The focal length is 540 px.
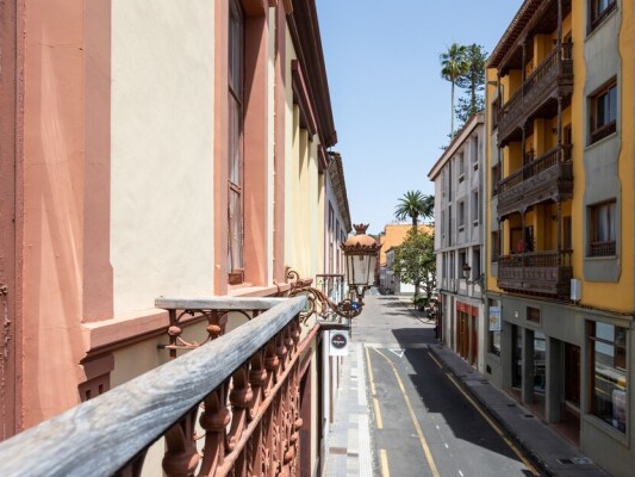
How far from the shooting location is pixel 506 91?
80.6ft

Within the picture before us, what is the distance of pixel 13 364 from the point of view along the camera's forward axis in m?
2.08

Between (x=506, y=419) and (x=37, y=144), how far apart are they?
20.1 metres

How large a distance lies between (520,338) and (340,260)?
14.0m

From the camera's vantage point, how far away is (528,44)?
21783 mm

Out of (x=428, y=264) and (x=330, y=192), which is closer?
(x=330, y=192)

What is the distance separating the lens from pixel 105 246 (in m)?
2.56

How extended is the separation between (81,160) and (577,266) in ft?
55.1

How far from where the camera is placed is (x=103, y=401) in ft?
3.11

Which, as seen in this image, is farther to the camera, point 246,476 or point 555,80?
point 555,80

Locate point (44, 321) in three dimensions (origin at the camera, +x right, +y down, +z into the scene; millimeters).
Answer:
(-1111, 337, 2199)

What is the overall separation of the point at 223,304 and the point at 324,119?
14.8 meters

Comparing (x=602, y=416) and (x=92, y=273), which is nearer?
(x=92, y=273)

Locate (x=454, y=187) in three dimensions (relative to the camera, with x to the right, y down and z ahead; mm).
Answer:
(8556, -3166, 34178)

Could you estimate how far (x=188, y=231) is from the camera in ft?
13.2

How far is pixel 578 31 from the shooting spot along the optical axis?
54.9 feet

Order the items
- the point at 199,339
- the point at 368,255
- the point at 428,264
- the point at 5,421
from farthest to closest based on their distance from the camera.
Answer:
the point at 428,264
the point at 368,255
the point at 199,339
the point at 5,421

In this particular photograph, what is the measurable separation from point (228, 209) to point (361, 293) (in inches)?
237

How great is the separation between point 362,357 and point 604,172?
1964 cm

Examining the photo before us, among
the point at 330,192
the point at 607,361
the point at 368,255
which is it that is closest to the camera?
the point at 368,255

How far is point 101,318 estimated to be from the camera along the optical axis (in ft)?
8.15

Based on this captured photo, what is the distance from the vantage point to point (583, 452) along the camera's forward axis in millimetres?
15856

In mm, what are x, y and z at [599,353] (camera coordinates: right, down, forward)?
(7901, 3219, 15376)
